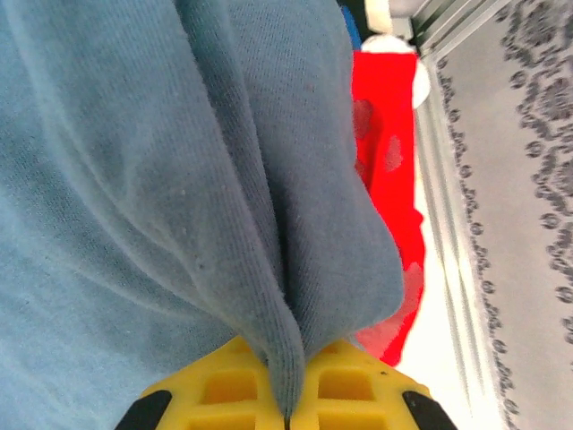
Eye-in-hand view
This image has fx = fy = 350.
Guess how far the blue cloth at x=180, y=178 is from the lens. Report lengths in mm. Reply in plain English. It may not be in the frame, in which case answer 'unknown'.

About 59 millimeters from the camera.

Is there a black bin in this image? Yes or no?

no

